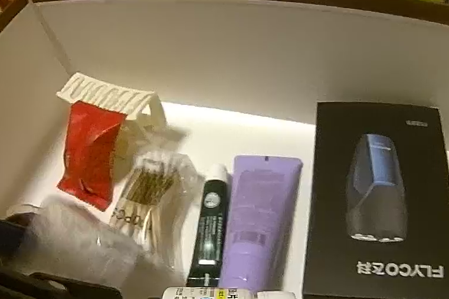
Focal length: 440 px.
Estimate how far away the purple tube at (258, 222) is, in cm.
26.8
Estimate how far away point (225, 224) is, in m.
0.282
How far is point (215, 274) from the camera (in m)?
0.267
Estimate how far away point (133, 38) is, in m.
0.302
